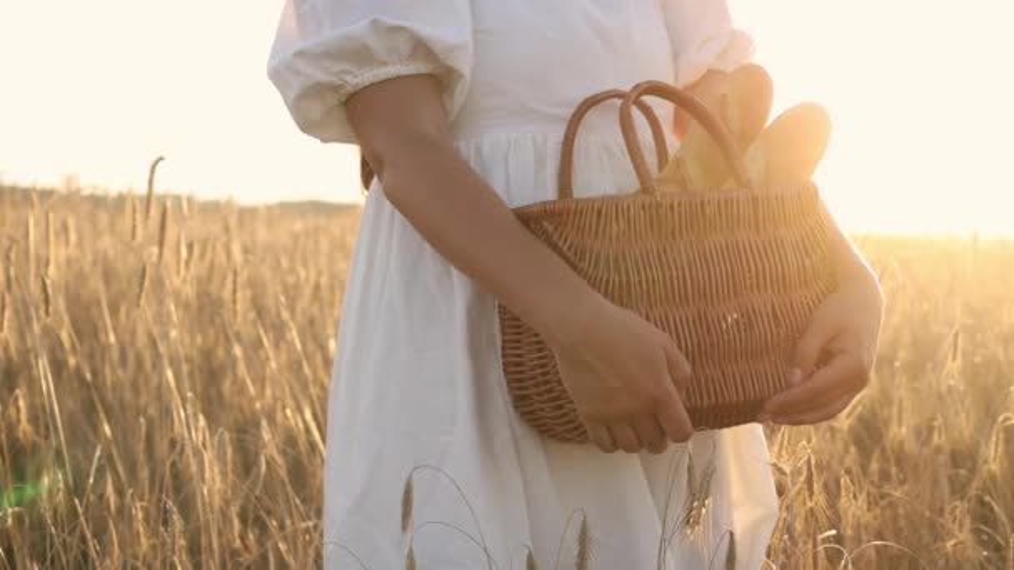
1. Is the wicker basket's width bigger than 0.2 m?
yes
